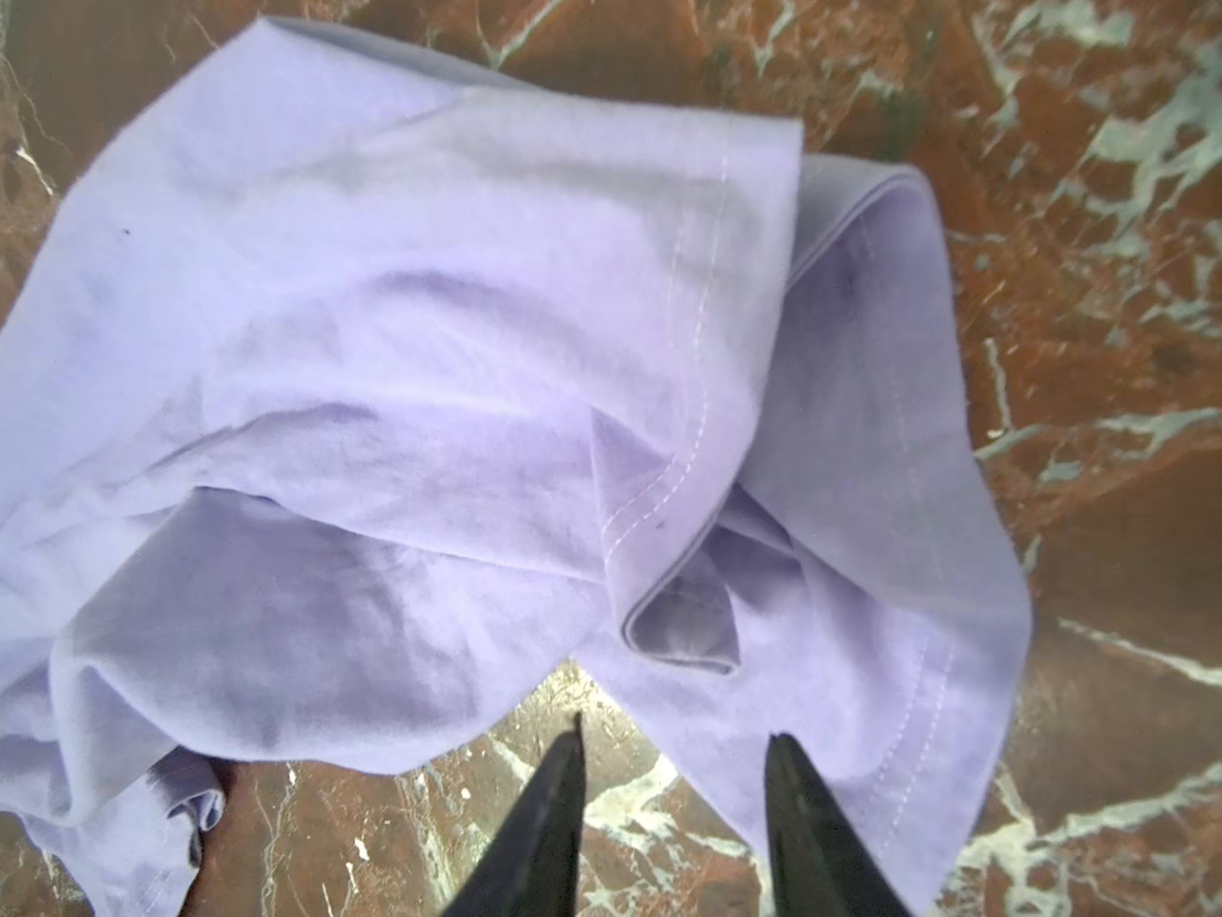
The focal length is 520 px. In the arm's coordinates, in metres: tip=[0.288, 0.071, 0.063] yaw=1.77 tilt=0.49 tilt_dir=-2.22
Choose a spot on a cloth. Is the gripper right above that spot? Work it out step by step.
Cloth: at (466, 377)
Where the gripper would land: (706, 671)
Error right in the picture ≈ -0.065 m
Error up in the picture ≈ 0.067 m
Picture right, in the arm's axes = (cos(yaw), sin(yaw)) = (cos(1.77), sin(1.77)) = (-0.198, 0.980)
Picture up, in the arm's axes = (-sin(yaw), cos(yaw)) = (-0.980, -0.198)
Move = error right × picture right + error up × picture up = -0.065 × (-0.198, 0.980) + 0.067 × (-0.980, -0.198) = (-0.053, -0.077) m
Target = tip + move = (0.288, 0.071) + (-0.053, -0.077) = (0.235, -0.006) m
Distance to move = √((-0.053)² + (-0.077)²) = 0.093 m
Lined up (within 0.02 m)? 0.093 ≥ 0.02, so no
